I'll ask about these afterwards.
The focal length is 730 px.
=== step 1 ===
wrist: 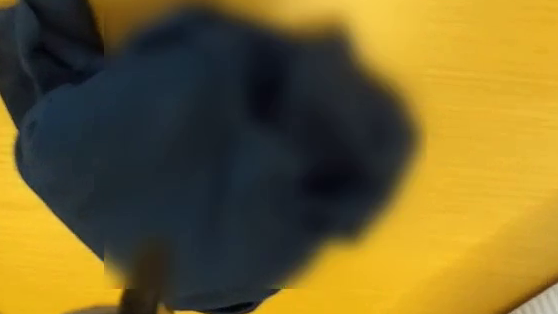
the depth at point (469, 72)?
0.397 m

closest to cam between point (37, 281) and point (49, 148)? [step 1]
point (49, 148)

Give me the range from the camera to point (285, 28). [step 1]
0.382 m

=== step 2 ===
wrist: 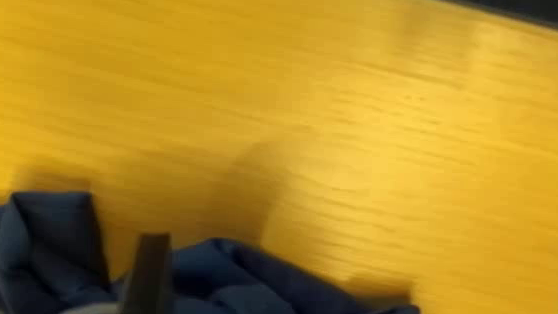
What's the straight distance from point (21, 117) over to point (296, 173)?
0.109 m

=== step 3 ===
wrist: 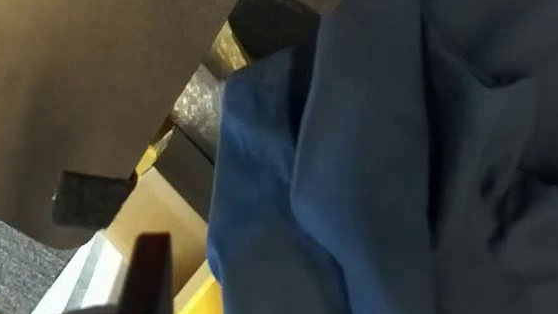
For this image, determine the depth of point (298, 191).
0.304 m

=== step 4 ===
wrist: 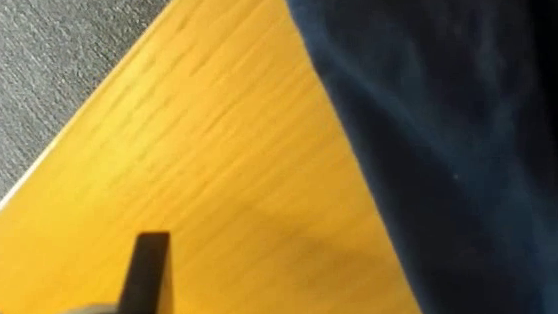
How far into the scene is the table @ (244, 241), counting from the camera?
0.202 m

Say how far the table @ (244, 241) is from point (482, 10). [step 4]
0.089 m

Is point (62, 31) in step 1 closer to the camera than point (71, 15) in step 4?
yes

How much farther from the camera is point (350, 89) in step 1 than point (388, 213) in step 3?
0.077 m

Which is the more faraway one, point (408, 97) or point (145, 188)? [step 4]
point (145, 188)

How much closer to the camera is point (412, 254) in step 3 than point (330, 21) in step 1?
0.073 m

